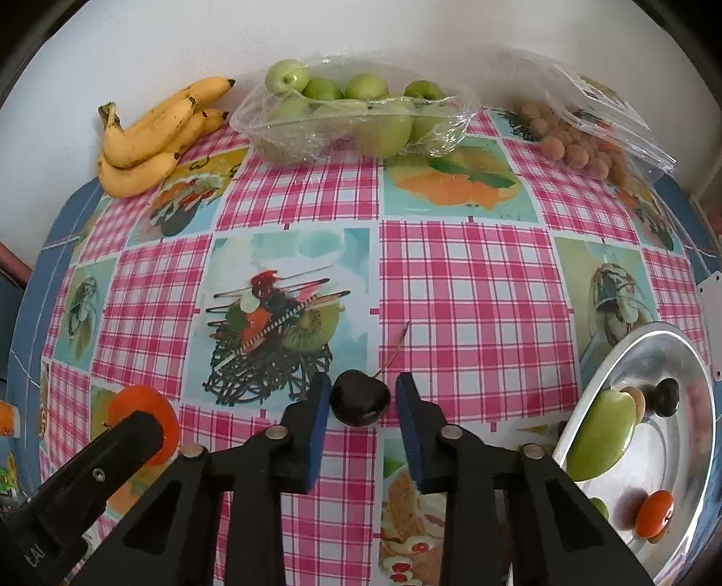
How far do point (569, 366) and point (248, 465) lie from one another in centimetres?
17.4

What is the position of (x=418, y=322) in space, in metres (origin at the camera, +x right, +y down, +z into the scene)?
(0.033, 0.007, 0.151)

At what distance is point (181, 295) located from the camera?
17.2 cm

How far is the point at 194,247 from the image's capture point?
0.19 meters

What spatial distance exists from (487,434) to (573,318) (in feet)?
0.31

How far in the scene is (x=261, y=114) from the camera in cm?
16.9

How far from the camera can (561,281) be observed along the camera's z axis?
0.495ft

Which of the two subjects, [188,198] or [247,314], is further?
[188,198]

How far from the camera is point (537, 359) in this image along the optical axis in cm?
13.7

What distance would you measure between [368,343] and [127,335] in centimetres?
19.3

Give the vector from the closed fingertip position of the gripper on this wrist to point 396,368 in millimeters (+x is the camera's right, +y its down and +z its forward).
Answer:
(18, -5, 14)

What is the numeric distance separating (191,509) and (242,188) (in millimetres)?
228

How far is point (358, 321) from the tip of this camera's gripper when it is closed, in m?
0.04

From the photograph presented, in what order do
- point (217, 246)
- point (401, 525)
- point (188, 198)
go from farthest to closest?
point (188, 198) → point (217, 246) → point (401, 525)

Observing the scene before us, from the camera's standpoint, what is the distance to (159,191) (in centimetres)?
22.9

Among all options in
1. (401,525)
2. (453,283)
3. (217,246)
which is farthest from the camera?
(217,246)

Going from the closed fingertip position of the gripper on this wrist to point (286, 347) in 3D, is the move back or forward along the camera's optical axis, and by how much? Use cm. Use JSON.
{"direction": "forward", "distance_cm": 2.4}

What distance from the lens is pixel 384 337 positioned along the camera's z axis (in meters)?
0.15

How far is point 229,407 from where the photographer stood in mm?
142

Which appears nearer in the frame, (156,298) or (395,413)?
(395,413)

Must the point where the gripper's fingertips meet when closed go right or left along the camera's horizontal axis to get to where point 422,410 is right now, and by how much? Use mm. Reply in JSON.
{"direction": "right", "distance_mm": 22}

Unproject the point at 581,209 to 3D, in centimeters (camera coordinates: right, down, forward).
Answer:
(19.0, -8.6, 16.9)

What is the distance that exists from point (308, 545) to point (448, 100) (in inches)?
11.73

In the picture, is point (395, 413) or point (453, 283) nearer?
point (395, 413)

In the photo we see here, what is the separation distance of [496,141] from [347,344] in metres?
0.24

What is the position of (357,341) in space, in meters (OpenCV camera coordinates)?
(-0.001, 0.018, 0.150)

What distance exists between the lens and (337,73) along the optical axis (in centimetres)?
20.3
